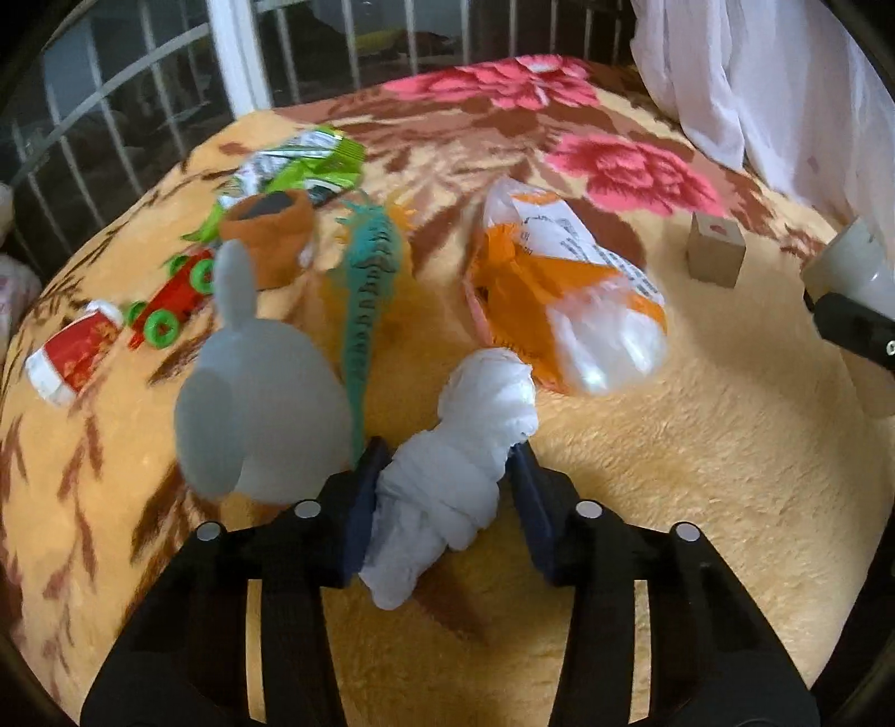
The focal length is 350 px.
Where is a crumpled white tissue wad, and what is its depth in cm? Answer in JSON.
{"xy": [465, 448], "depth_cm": 9.3}
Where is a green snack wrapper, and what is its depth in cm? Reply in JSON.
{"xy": [302, 163], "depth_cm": 17.7}
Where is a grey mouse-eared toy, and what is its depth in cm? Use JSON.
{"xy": [258, 403], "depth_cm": 7.5}
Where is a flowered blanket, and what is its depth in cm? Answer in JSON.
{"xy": [672, 504], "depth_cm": 9.5}
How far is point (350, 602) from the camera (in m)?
0.08
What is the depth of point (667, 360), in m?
0.14
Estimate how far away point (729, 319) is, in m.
0.15
